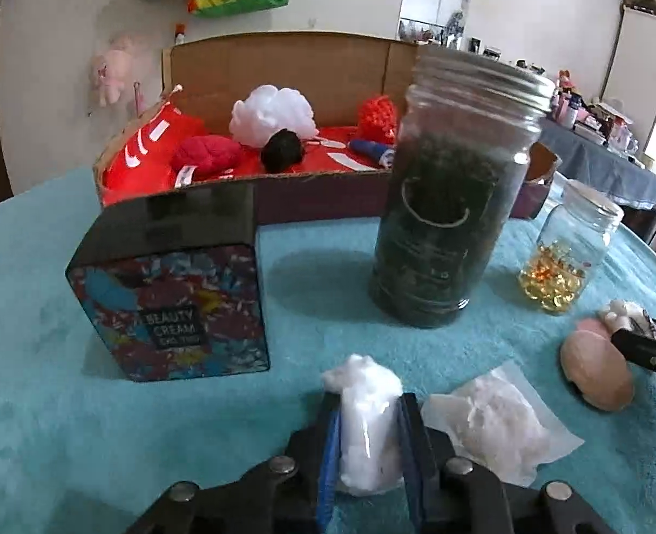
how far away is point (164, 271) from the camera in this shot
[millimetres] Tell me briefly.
Measured from the camera, point (164, 271) is 95 mm away.

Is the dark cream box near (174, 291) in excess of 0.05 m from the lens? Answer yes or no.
Yes.

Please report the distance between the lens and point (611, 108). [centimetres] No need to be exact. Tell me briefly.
From the viewpoint of this photo, point (611, 108) is 113 cm away.

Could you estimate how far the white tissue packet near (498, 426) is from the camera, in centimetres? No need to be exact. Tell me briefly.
The range from the camera to the white tissue packet near (498, 426) is 11 cm.

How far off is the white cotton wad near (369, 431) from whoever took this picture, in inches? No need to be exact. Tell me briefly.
Along the camera's viewing axis, the white cotton wad near (369, 431) is 4 in out.

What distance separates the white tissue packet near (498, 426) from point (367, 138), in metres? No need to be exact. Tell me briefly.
As the crow flies, the white tissue packet near (498, 426) to point (367, 138) is 0.34 m.

